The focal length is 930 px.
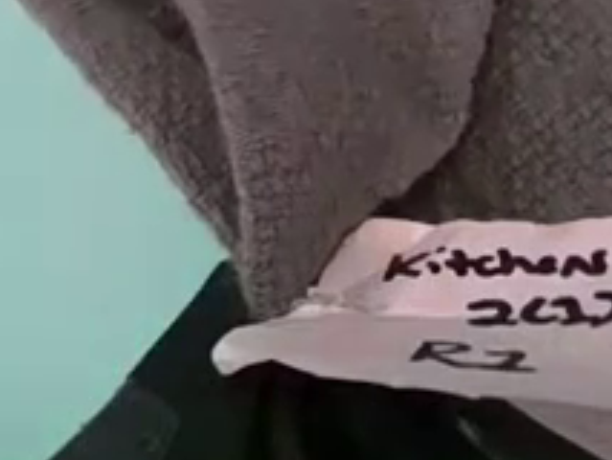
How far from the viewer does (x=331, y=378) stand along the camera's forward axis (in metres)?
0.082

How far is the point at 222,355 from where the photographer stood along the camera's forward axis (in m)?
0.081

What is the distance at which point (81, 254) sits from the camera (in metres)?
0.235

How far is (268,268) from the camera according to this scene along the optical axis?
0.105 metres

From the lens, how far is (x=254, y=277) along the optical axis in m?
0.104

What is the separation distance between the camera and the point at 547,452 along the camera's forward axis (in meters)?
0.068

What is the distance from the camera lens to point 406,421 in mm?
71

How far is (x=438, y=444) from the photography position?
0.068m

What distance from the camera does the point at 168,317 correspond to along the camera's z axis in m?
0.239
